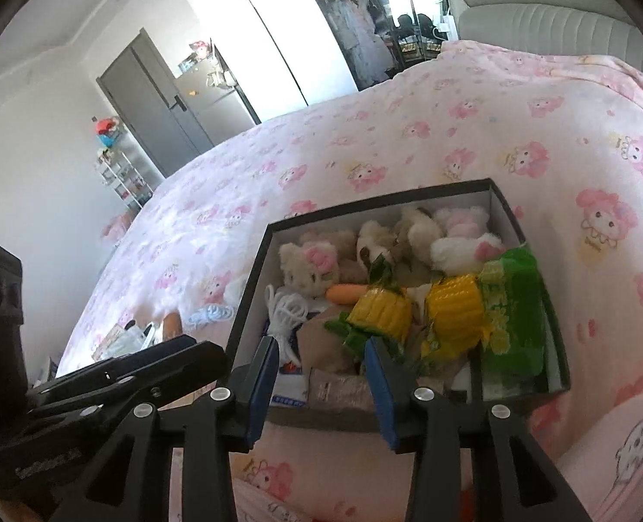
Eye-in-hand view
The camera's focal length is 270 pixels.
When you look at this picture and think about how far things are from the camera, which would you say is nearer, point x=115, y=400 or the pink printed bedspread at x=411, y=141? point x=115, y=400
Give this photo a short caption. Grippers beside a toy-filled box on a bed
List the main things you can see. Bed, box of plush toys, cords, black grippers, door, shelf rack
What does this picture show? Black robot grippers reach toward an open box of plush toys and other small items on a bed with a pink cartoon-print cover.
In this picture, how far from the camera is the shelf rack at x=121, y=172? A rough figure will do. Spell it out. one hundred ninety-nine centimetres
